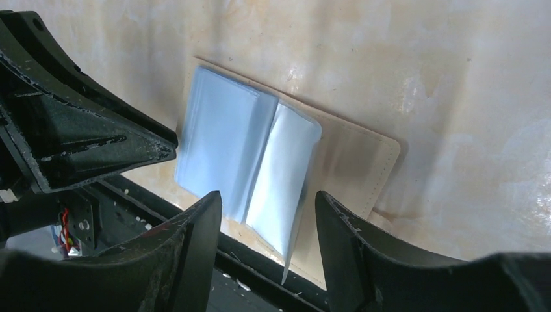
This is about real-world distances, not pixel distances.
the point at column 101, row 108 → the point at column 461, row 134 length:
203mm
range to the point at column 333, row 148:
163mm
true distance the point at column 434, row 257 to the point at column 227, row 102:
151mm
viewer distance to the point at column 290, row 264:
195mm
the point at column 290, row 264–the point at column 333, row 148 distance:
88mm
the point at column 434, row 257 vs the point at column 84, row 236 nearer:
The point at column 434, row 257
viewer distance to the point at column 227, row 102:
186mm
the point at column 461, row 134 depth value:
128mm
